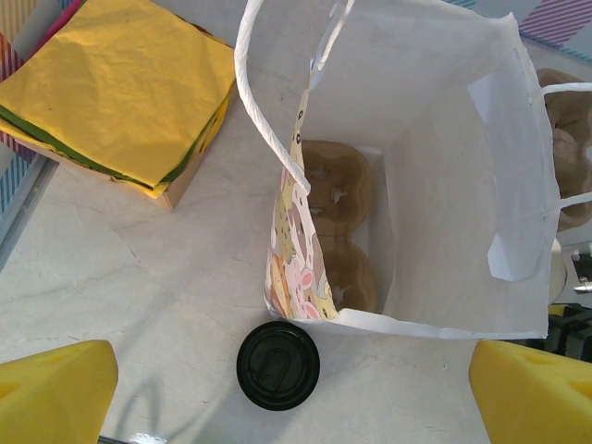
<question>If the robot must leave behind whichever item appears nearer the bottom of the photo, which of the brown cup carrier or the loose black lid does it take?</question>
<answer>The brown cup carrier</answer>
<question>If the items were listed from top to bottom as they appear in the image, would the brown cup carrier come after the loose black lid?</question>
<answer>No</answer>
